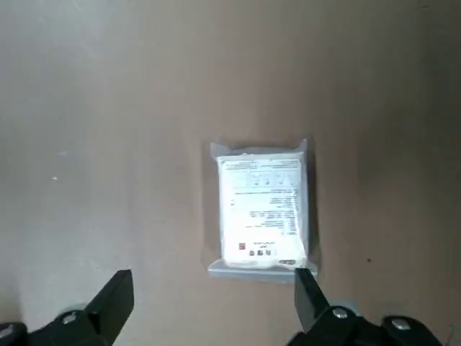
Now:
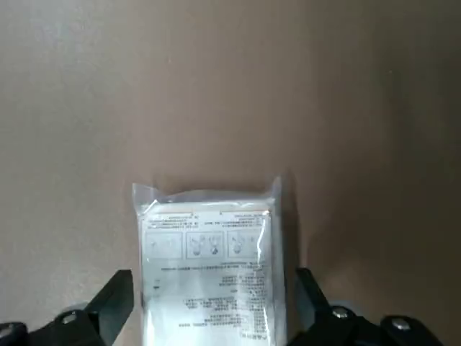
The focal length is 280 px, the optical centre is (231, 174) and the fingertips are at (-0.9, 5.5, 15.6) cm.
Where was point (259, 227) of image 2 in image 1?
[294, 168]
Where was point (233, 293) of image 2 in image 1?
[278, 208]
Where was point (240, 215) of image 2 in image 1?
[283, 161]
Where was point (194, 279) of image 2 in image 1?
[254, 199]
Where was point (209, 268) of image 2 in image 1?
[263, 193]
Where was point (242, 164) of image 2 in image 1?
[281, 130]
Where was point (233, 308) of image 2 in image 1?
[277, 217]
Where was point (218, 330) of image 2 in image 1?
[269, 229]
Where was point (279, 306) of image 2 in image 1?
[305, 216]
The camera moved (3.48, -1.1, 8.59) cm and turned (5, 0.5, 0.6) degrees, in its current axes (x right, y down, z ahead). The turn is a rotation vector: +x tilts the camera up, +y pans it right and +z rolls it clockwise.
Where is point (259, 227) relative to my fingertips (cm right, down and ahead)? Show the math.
In image 1: (294, 168)
Lens distortion: small
Without the rotation = (294, 168) rotated by (-5, -0.5, -0.6) degrees = (292, 192)
Disparity in y = 192 - 227 = -35 px
Pixels from centre = 192 - 174 = 18 px
Depth = (focal length · move down - pixels from centre · move ahead) / disparity = (280 · (-1.1) - 18 · 8.59) / (-35) = (-308 - 154.62) / (-35) = -462.62 / (-35) = 13.2 cm
Right of the camera = (x - centre x) · depth / focal length = (259 - 231) · 13.2 / 280 = 1.3 cm
Down from the camera = (y - centre y) · depth / focal length = (227 - 174) · 13.2 / 280 = 2.5 cm
From the fingertips = (right, down, depth) - fingertips = (1.3, 2.5, 13.2) - (-0.9, 5.5, 15.6) = (2.2, -3.0, -2.4) cm
Would closing now pinch that exact spot? no
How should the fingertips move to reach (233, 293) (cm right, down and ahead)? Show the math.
In image 1: (278, 208)
Lens distortion: small
Without the rotation = (278, 208) rotated by (-5, -0.5, -0.6) degrees = (277, 233)
Disparity in y = 233 - 293 = -60 px
Pixels from centre = 233 - 174 = 59 px
Depth = (focal length · move down - pixels from centre · move ahead) / disparity = (280 · (-1.1) - 59 · 8.59) / (-60) = (-308 - 506.81) / (-60) = -814.81 / (-60) = 13.6 cm
Right of the camera = (x - centre x) · depth / focal length = (233 - 231) · 13.6 / 280 = 0.1 cm
Down from the camera = (y - centre y) · depth / focal length = (293 - 174) · 13.6 / 280 = 5.8 cm
From the fingertips = (right, down, depth) - fingertips = (0.1, 5.8, 13.6) - (-0.9, 5.5, 15.6) = (1.0, 0.3, -2.0) cm
Would closing now pinch that exact spot? yes
